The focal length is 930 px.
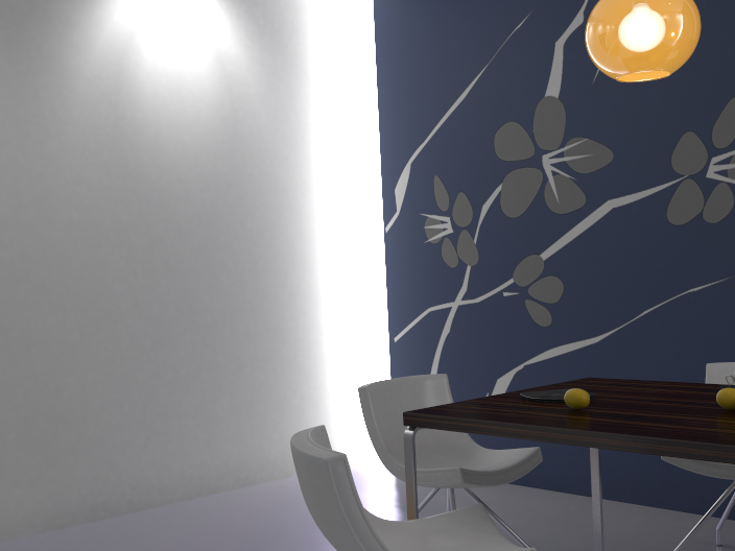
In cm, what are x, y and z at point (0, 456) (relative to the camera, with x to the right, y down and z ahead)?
(-185, 91, 458)

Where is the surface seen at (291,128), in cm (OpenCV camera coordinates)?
(-49, -95, 599)

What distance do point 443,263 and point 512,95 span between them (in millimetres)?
1096

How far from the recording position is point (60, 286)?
484cm

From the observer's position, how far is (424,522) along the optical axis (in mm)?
2820

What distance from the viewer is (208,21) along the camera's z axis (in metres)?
5.57

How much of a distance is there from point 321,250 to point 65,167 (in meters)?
1.84

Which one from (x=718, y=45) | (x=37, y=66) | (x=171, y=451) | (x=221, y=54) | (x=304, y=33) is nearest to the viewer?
(x=718, y=45)

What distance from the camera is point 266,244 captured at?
5810mm

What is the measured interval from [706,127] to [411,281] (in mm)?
2086

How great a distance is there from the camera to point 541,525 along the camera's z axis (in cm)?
451

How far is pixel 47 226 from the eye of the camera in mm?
4807

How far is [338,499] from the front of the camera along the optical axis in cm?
231

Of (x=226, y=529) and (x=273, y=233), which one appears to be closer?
(x=226, y=529)

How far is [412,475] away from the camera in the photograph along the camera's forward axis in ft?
10.2

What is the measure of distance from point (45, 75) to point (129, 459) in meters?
2.13

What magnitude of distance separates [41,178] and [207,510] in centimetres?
200

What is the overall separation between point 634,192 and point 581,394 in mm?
2098

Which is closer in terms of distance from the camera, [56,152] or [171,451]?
[56,152]

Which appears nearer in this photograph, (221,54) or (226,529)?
(226,529)

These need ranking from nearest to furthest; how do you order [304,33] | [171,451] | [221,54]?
[171,451] < [221,54] < [304,33]

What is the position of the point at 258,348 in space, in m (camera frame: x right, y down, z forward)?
(-0.68, 0.45, 5.74)

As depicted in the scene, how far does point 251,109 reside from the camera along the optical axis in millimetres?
5765
